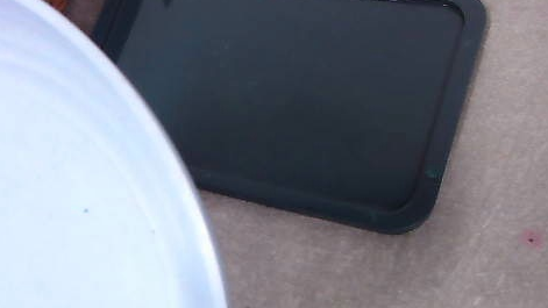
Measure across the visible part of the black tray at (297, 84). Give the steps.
Real span ≈ 27.0 cm
Opposite edges: (92, 33), (458, 120)
Apparent span = sqrt((458 - 92)^2 + (120 - 33)^2) = 376 px
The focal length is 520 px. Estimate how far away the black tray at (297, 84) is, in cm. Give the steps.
Depth = focal length * real span / apparent span = 520 * 27.0 / 376 = 37.3 cm
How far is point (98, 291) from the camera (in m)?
0.157
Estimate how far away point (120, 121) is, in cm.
13.7
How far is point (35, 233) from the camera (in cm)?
16.0
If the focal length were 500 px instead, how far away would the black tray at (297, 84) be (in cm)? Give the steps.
Depth = focal length * real span / apparent span = 500 * 27.0 / 376 = 35.9 cm
